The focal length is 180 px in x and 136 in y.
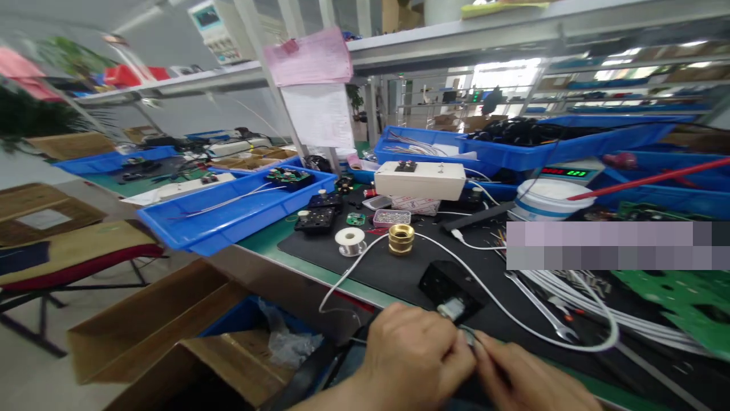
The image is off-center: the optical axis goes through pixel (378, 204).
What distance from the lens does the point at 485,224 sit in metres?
0.451

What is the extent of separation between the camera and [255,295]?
2.596 ft

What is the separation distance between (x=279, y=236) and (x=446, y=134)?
865mm

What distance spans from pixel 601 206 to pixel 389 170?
19.13 inches

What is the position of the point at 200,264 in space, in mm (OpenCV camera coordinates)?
(-790, 356, 787)

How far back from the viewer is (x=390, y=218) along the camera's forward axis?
470 millimetres

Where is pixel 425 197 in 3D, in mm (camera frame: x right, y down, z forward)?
(118, -24, 436)

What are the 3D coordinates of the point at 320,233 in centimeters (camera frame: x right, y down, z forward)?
(-14.5, 9.9, 45.1)

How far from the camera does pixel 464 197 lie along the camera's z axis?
20.59 inches

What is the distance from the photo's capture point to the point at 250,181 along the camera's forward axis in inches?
25.28

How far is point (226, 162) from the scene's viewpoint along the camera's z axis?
753 millimetres

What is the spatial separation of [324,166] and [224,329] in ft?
3.035

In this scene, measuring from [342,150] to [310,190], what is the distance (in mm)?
336

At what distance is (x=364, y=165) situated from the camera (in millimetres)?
671

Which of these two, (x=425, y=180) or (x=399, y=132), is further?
(x=399, y=132)

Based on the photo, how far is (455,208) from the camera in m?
0.504

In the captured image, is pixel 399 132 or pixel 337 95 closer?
pixel 337 95

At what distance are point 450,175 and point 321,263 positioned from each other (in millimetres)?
372

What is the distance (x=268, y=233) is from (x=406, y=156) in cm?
51.5

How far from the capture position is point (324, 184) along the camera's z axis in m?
0.583
